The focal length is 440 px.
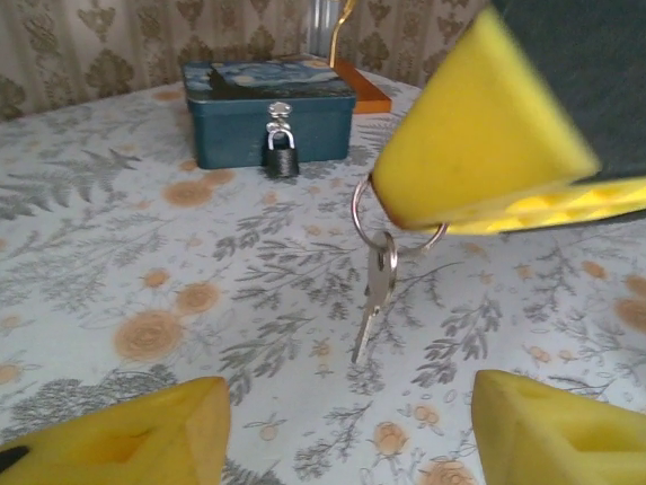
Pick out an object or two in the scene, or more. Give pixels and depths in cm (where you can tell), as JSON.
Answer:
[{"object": "silvery key ring", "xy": [390, 229]}, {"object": "blue tin", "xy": [265, 116], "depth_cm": 44.1}, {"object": "tiny dark padlock", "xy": [280, 158], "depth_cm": 44.5}]

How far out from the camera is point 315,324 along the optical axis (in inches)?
11.90

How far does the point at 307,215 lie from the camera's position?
40.6 centimetres

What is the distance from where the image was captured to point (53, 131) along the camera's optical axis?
1.661 feet

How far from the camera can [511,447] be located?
0.240 feet

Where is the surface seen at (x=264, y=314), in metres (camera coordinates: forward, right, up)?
(0.307, -0.040, -0.049)

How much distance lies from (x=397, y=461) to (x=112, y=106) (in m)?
0.55

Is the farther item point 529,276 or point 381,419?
point 529,276

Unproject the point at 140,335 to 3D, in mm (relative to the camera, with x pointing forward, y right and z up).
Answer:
(286, -117, -59)

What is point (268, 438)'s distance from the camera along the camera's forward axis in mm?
236

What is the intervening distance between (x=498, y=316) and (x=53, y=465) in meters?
0.31

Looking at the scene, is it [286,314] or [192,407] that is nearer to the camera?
[192,407]

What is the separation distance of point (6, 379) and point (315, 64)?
43.8 cm

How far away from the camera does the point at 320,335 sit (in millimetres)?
294

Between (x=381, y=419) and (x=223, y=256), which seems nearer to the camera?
(x=381, y=419)

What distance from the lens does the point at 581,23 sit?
0.231ft

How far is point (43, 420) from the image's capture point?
0.24 metres

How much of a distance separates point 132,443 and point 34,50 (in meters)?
0.60
